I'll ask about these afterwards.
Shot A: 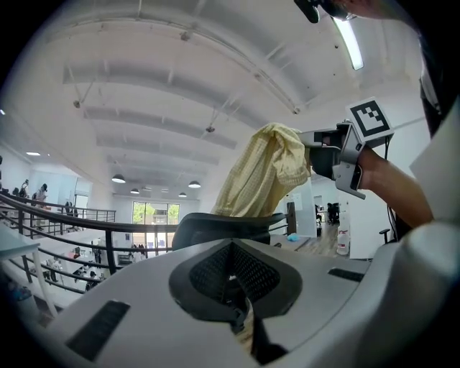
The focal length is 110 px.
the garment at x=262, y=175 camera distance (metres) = 0.188
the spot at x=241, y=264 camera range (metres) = 0.070
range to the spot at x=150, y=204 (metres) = 5.077
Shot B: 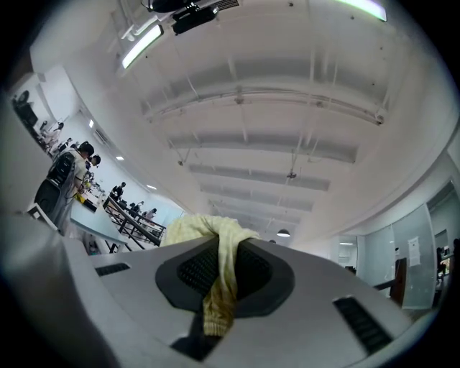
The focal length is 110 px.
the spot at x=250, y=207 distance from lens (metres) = 5.250
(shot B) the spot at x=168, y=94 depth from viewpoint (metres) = 1.998
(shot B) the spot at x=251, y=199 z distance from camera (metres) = 4.712
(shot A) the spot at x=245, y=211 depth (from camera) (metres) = 0.175
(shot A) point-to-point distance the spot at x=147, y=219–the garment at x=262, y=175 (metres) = 6.833
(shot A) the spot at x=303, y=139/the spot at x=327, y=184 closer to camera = spot at x=303, y=139
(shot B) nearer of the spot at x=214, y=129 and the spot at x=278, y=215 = spot at x=214, y=129
